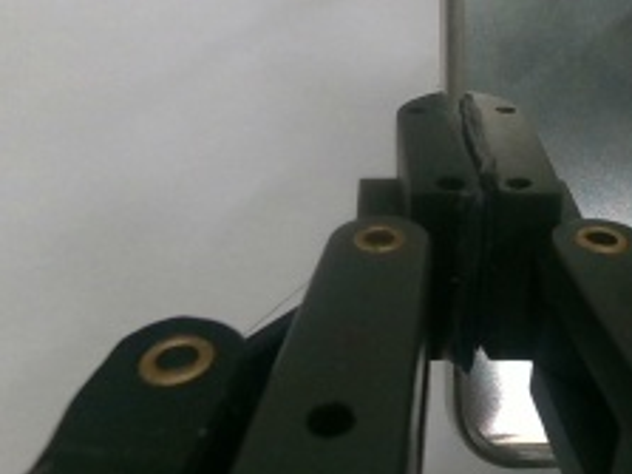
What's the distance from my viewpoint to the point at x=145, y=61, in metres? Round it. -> 0.26 m
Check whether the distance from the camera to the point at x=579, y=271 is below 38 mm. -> no
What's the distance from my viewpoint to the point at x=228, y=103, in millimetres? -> 252 mm
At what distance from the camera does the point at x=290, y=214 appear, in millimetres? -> 223 mm
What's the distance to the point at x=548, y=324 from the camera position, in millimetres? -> 78 mm
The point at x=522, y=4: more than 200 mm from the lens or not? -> no
